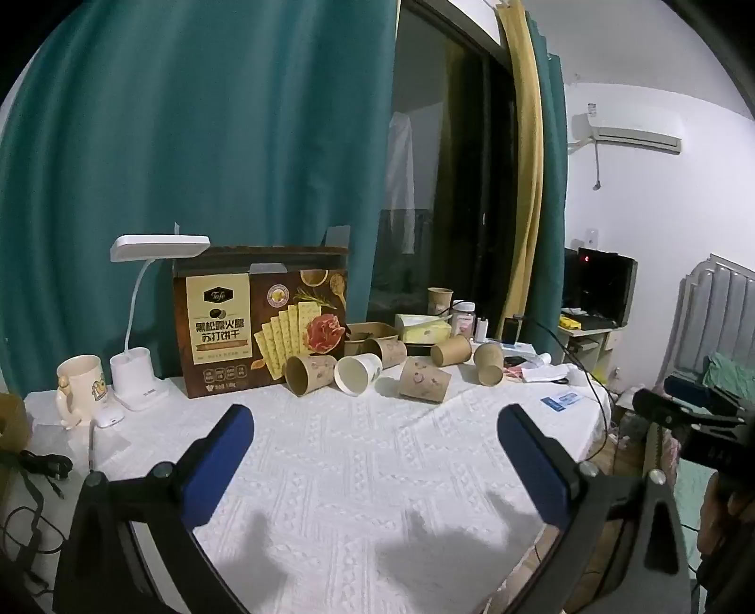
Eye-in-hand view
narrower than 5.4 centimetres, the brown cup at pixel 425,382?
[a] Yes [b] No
b

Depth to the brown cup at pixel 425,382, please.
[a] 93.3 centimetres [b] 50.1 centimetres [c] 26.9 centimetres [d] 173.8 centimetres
b

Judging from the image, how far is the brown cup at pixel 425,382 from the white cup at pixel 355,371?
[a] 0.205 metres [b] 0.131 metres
b

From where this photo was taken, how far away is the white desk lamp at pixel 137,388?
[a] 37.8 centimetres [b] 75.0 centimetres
a

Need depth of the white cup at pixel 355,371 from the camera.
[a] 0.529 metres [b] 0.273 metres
a

